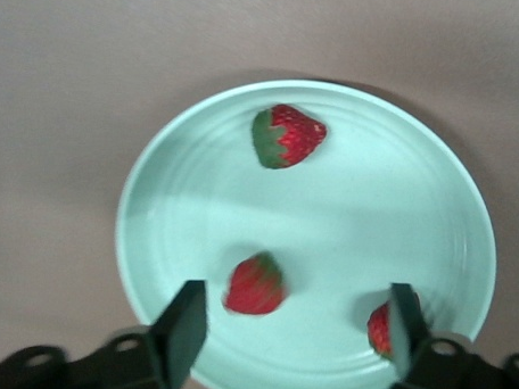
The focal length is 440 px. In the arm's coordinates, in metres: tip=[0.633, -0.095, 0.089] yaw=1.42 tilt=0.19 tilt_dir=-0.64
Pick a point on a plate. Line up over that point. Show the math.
Plate: pixel (334, 215)
Where the gripper would land: (321, 223)
Gap right in the picture: about 0.007 m
Gap up in the picture: about 0.005 m
Picture right, in the arm's axes = (cos(yaw), sin(yaw)) = (cos(1.42), sin(1.42)) = (0.150, 0.989)
Picture up, in the arm's axes = (-sin(yaw), cos(yaw)) = (-0.989, 0.150)
Move = gap right * picture right + gap up * picture up = 0.007 * (0.150, 0.989) + 0.005 * (-0.989, 0.150) = (-0.004, 0.008) m
Target = tip + move = (0.633, -0.095) + (-0.004, 0.008) = (0.629, -0.087) m
Distance to move = sqrt((-0.004)^2 + 0.008^2) = 0.009 m
Lined up before the move (within 0.02 m)? 0.009 < 0.02, so yes
